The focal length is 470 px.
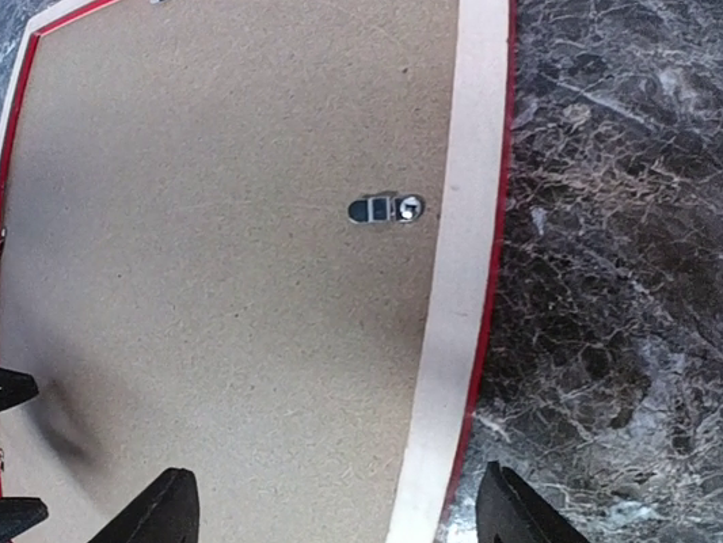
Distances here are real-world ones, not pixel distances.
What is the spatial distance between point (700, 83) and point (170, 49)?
0.218m

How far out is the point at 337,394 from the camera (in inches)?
5.88

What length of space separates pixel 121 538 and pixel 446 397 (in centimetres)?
9.2

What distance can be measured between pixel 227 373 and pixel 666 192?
6.46 inches

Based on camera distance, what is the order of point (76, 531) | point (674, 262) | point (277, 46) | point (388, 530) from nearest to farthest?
point (674, 262) < point (388, 530) < point (277, 46) < point (76, 531)

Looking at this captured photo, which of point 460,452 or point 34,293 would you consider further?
point 34,293

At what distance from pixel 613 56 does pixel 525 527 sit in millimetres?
139

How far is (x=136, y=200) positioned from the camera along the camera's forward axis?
19.1 centimetres

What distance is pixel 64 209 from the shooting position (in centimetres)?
21.8

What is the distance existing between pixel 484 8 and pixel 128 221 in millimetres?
171

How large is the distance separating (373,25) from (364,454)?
0.146 metres

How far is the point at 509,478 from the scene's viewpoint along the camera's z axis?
8.6cm

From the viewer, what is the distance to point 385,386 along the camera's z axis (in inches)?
5.63

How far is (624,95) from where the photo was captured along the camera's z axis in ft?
0.411

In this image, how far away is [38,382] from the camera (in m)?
0.228

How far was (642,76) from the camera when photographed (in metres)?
0.123

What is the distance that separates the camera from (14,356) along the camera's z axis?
0.795 ft

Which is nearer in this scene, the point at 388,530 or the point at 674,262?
the point at 674,262

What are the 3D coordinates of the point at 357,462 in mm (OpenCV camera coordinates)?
(-1, 63, 146)

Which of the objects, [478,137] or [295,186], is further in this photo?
[295,186]

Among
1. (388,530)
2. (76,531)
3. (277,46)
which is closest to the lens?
(388,530)

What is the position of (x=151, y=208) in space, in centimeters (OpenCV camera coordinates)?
(-9.1, -2.7, 18.7)

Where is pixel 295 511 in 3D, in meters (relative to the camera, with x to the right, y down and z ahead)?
(-0.023, 0.088, 0.155)
